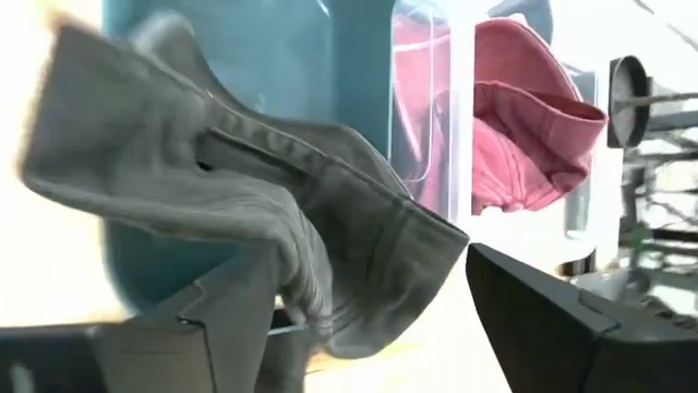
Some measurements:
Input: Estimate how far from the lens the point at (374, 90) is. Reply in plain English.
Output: From the viewpoint of this photo, the point at (374, 90) is 28.8cm away.
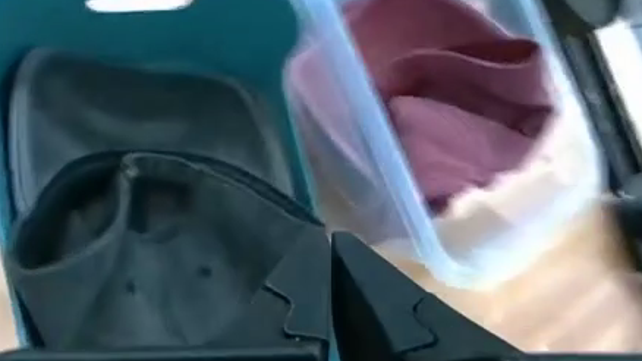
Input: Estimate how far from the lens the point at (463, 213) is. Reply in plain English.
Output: From the viewpoint of this photo, the point at (463, 213) is 34.1cm away.
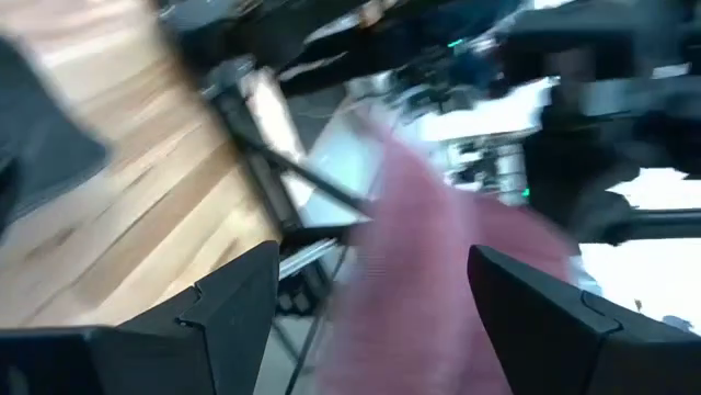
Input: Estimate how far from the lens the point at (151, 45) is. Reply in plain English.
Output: From the viewpoint of this photo, the point at (151, 45) is 45.8cm away.
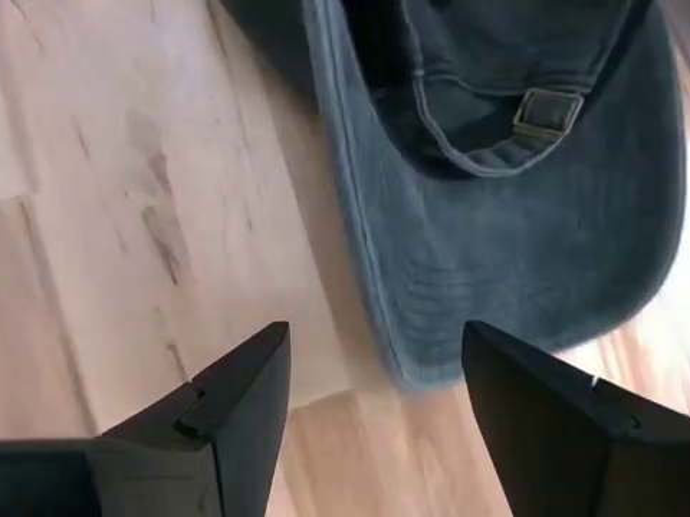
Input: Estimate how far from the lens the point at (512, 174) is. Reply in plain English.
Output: From the viewpoint of this photo, the point at (512, 174) is 17.2cm away.
